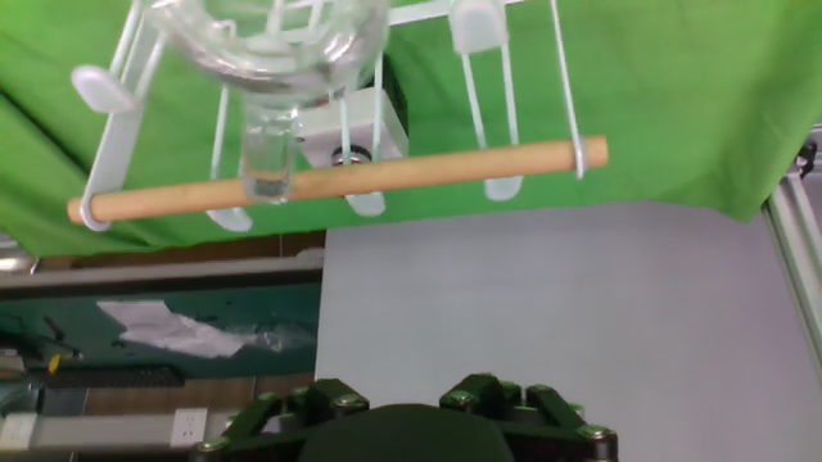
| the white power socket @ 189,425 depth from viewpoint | 1.225 meters |
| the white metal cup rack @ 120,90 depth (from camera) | 0.243 meters |
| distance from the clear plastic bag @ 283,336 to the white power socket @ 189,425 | 0.327 meters |
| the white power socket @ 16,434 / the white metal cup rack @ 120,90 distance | 1.485 meters |
